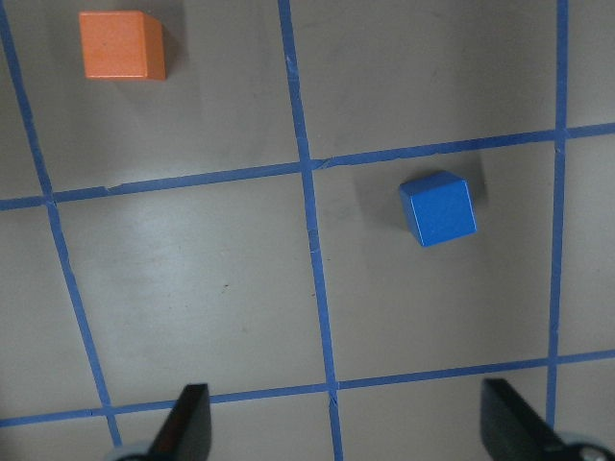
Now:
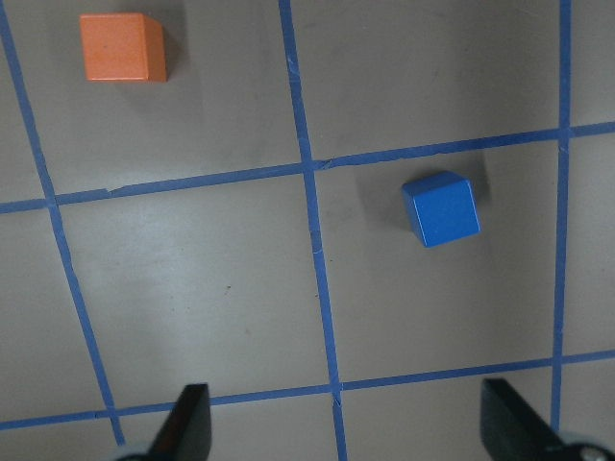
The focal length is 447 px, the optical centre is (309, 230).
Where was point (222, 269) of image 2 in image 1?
[220, 267]
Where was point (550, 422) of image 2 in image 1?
[546, 421]
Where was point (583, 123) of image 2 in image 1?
[580, 124]
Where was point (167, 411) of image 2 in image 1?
[166, 410]
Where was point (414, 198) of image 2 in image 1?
[411, 198]
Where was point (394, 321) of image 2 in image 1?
[391, 320]
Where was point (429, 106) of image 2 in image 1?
[426, 106]
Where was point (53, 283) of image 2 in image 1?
[50, 281]
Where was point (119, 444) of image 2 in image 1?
[115, 442]
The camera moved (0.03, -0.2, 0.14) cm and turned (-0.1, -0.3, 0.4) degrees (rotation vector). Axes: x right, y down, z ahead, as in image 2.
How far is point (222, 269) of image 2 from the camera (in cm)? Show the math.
Same point in image 1: (220, 267)
Lens distortion: small
Corrected for the turn = (220, 267) rotated by (0.1, 0.3, -0.4) degrees = (223, 267)
Shift in y = 267 - 269 = -2 px, too small to triangulate
Depth by eye ≈ 44.3 cm
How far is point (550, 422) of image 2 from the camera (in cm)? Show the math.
Same point in image 1: (546, 421)
Lens distortion: small
Corrected for the turn = (546, 421) rotated by (0.1, 0.3, -0.4) degrees = (550, 419)
Shift in y = 419 - 422 = -3 px, too small to triangulate
Depth by eye ≈ 49.3 cm
